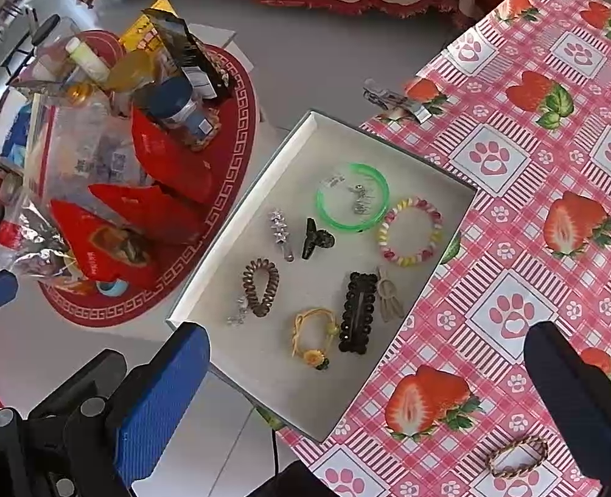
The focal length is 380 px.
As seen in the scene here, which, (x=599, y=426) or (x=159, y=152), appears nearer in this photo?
(x=599, y=426)

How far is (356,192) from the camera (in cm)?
39.7

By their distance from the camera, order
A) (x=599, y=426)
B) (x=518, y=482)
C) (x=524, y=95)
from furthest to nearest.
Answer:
1. (x=524, y=95)
2. (x=518, y=482)
3. (x=599, y=426)

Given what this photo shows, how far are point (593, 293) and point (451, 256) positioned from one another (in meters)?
0.161

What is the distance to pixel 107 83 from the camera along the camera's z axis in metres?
0.669

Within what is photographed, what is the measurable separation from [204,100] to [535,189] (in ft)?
2.255

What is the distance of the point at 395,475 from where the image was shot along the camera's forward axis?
0.316m

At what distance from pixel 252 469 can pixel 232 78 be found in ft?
3.221

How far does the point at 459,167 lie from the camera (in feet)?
1.250

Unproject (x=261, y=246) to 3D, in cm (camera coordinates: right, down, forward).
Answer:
(-4.8, -0.2, 41.2)

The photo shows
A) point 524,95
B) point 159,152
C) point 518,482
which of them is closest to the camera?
point 518,482

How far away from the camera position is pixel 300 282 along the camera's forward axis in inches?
15.29

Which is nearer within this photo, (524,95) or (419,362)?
(419,362)

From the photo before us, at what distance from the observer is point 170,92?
643 millimetres

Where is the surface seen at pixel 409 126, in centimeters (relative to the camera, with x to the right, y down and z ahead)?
(12.1, -14.5, 41.7)

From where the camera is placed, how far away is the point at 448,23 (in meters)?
1.036

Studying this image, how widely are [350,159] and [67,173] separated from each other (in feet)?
2.088

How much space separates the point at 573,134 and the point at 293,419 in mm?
445

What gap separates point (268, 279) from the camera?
15.60 inches

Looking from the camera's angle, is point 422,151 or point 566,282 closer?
point 566,282

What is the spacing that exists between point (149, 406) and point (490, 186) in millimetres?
384

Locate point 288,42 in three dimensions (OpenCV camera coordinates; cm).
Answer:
(-8.6, -74.6, 122.6)

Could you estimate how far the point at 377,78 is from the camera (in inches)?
41.93
